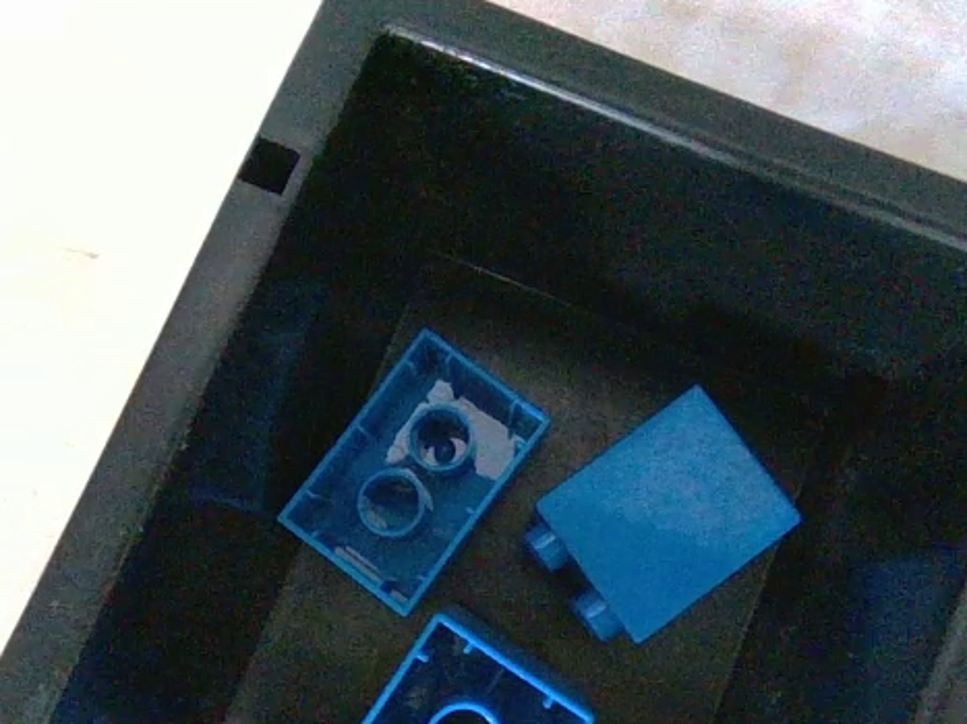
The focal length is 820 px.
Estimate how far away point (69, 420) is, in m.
0.188
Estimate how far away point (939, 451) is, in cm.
12.7
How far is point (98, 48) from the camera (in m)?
0.200
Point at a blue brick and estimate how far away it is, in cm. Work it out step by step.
Position in the image: (440, 439)
Edges: (341, 568), (488, 372)
Size in pixels = sqrt((488 - 341)^2 + (568 - 372)^2) = 245 px
Actual size: about 4.8 cm
Depth = focal length * actual size / size in pixels = 820 * 4.8 / 245 = 16.1 cm
